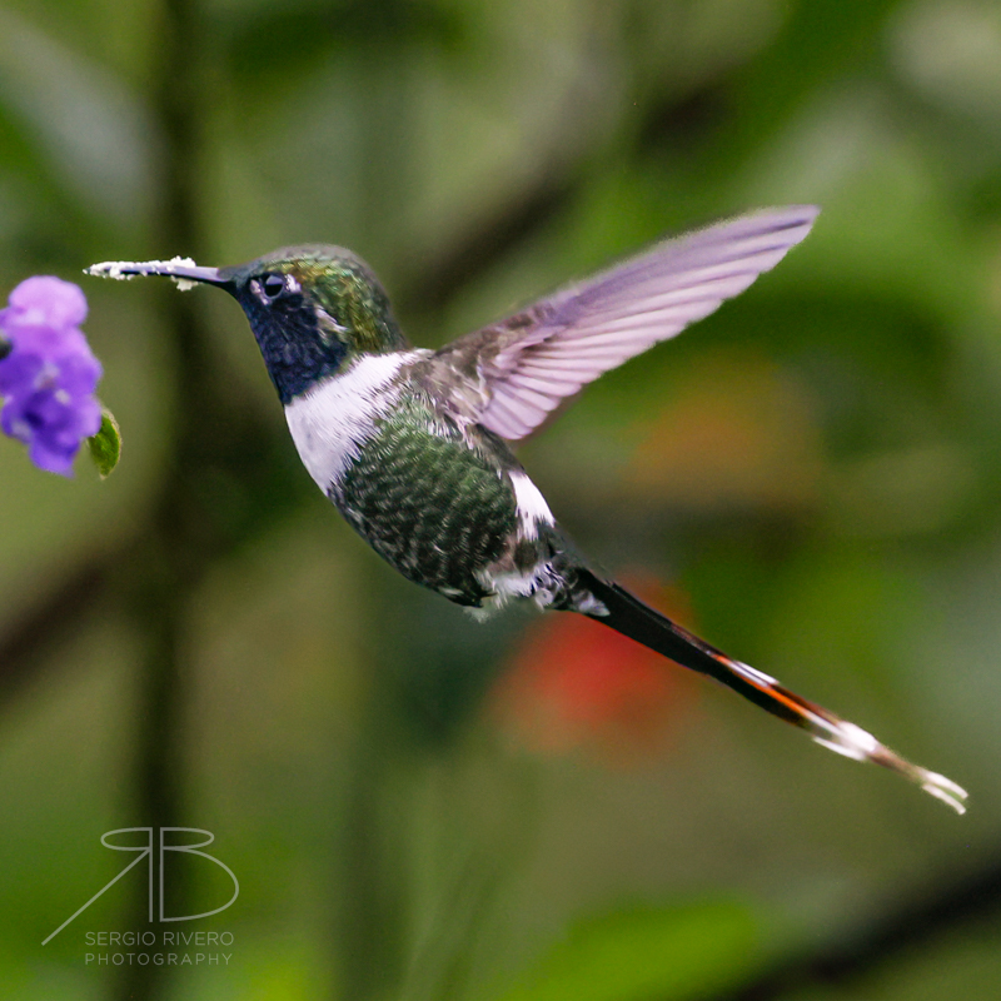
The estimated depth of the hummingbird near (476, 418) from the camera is eighteen centimetres.
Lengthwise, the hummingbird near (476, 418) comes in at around nine centimetres.
